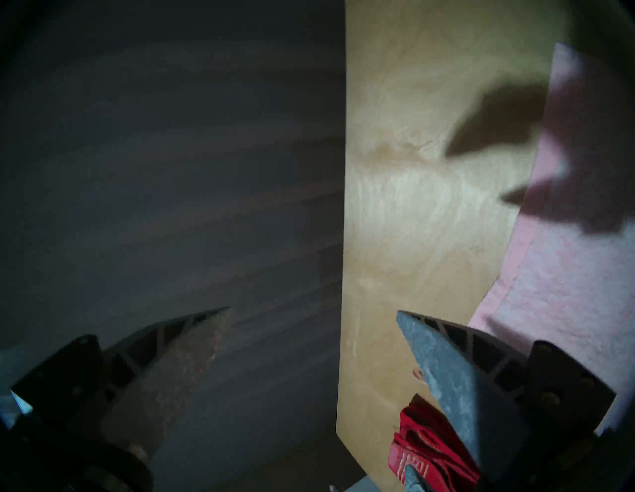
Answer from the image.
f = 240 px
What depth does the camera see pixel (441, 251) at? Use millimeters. 238 mm from the camera.
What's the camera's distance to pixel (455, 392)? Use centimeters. Looks like 6 cm.
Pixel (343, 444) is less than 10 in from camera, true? No.
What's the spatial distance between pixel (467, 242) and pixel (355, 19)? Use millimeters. Around 268 mm.
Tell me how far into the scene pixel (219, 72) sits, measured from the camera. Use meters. I'd say 0.25 m.
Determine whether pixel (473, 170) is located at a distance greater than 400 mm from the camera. No.
